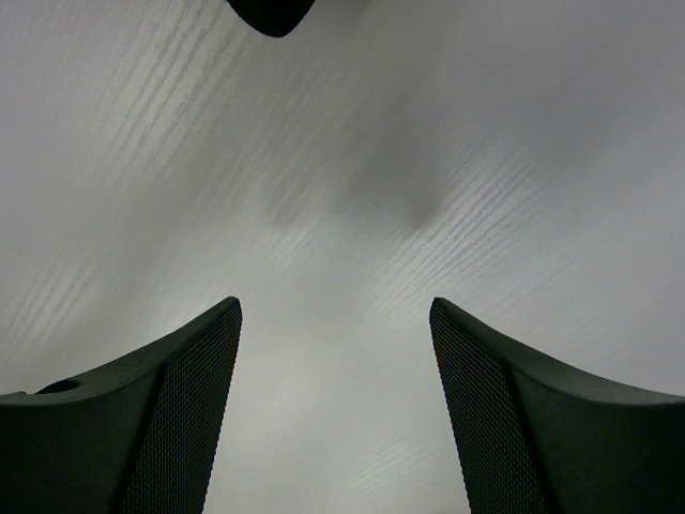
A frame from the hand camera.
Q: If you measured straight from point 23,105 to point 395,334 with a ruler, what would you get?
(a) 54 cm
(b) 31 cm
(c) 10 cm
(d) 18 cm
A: d
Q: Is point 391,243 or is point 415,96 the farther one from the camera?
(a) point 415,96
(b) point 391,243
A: b
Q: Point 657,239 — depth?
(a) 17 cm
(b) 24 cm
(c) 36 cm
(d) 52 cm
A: a
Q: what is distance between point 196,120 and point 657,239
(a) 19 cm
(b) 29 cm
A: a
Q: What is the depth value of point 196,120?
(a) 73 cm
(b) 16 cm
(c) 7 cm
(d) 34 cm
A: b
